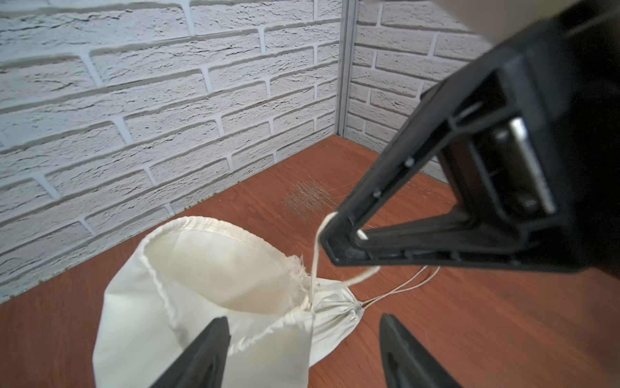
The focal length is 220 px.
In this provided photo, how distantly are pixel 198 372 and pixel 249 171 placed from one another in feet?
1.89

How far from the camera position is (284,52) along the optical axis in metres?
0.53

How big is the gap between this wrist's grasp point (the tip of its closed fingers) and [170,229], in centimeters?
11.7

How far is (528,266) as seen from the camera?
74 mm

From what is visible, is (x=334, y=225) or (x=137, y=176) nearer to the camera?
(x=334, y=225)

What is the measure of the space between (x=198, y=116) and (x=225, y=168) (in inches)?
5.30

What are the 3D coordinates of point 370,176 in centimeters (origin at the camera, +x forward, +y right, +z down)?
(9.0, 2.7, -0.9)

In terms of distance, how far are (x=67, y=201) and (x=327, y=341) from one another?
0.50m

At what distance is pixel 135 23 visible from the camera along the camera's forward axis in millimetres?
345

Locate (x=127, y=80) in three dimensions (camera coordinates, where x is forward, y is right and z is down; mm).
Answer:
(368, -301, -189)

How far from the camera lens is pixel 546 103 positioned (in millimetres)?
55

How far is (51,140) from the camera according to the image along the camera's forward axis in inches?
13.42

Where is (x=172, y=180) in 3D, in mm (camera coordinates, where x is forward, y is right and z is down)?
(491, -298, -41)

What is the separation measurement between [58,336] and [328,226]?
1.569ft

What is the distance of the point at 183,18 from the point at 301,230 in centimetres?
42.0

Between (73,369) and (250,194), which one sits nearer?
(73,369)

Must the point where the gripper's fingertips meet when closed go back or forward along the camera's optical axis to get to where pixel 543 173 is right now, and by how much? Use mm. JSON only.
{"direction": "back", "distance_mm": 36}

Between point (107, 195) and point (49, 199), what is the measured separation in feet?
0.24

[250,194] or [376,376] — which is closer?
[376,376]

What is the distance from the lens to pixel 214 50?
434 mm

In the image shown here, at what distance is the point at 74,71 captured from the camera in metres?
0.33

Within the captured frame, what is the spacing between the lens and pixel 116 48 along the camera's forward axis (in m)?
0.34

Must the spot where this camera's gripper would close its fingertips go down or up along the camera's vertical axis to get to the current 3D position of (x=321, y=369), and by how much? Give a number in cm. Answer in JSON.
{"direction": "down", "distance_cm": 16.2}

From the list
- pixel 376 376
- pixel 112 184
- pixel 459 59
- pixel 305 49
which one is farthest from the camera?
pixel 305 49

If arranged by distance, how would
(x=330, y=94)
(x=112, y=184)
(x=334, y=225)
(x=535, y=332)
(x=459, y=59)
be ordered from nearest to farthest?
(x=334, y=225) → (x=535, y=332) → (x=112, y=184) → (x=459, y=59) → (x=330, y=94)

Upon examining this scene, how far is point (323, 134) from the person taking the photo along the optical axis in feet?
2.46

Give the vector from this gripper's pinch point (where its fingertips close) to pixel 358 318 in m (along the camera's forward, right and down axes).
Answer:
(0.235, 0.081, 0.119)
